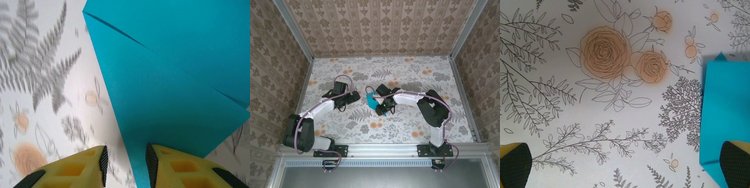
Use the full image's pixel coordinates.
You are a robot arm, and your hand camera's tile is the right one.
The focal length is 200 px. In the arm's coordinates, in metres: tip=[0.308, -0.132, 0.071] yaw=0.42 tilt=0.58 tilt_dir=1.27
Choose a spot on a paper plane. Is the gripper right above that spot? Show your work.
Paper plane: at (739, 109)
Going straight down, the gripper lands at: (594, 123)
Error right in the image: about 0.151 m
Error up in the image: about -0.002 m
Image right, in the arm's axes = (cos(yaw), sin(yaw)) = (cos(0.42), sin(0.42)) = (0.913, 0.408)
Image up, in the arm's axes = (-sin(yaw), cos(yaw)) = (-0.408, 0.913)
Move = error right * image right + error up * image up = 0.151 * (0.913, 0.408) + (-0.002) * (-0.408, 0.913) = (0.139, 0.060) m
Target = tip + move = (0.308, -0.132) + (0.139, 0.060) = (0.447, -0.072) m
Distance to move = sqrt(0.139^2 + 0.060^2) = 0.151 m
Lined up (within 0.02 m)? 0.151 >= 0.02, so no
